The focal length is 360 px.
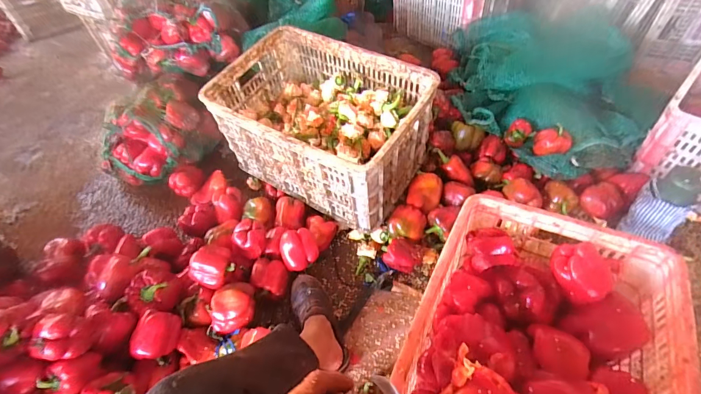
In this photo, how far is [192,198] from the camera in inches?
43.98

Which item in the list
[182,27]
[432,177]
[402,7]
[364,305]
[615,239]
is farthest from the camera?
[402,7]

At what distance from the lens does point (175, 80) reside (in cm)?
129.1

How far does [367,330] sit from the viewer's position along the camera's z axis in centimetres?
82.6

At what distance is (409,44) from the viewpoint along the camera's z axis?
5.575ft

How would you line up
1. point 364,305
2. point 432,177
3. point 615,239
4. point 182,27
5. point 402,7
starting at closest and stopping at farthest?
point 615,239
point 364,305
point 432,177
point 182,27
point 402,7

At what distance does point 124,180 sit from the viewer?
1.199 m

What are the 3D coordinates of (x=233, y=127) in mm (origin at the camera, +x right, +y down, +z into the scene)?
(-303, -180, 923)

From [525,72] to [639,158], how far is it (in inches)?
16.52

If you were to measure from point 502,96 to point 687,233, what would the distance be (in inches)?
24.49

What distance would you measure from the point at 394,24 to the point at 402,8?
0.265 ft

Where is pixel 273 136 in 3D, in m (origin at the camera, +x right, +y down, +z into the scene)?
(-0.176, -0.137, 0.818)

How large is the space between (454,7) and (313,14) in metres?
0.592

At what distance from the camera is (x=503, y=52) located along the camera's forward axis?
123.2cm

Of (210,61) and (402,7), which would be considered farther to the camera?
(402,7)

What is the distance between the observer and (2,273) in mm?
939

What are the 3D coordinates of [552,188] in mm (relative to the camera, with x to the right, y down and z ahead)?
(567, -23, 1004)

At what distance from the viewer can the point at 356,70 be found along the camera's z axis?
994mm

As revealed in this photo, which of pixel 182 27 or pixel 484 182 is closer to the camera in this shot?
pixel 484 182

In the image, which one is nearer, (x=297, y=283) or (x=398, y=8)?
(x=297, y=283)

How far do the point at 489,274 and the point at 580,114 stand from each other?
27.57 inches

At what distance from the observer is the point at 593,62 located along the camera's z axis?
3.897ft

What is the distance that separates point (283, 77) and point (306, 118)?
1.034ft
